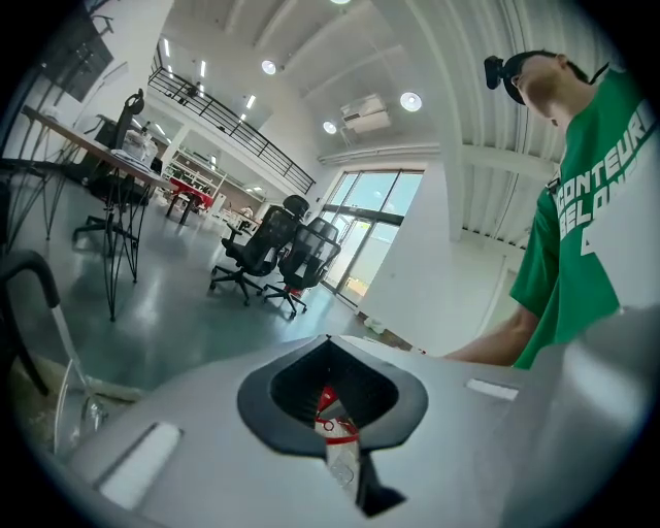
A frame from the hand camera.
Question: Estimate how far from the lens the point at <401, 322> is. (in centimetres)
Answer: It's roughly 279.6 centimetres from the lens.

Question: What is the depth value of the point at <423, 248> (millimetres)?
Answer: Roughly 2988 millimetres.

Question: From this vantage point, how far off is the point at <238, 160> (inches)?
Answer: I'd say 167.7 inches.

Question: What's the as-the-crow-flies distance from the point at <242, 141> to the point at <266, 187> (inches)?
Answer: 77.8 inches

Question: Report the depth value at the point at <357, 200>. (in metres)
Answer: Roughly 5.086 metres from the viewpoint.

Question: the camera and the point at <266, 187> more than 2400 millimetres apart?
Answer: yes

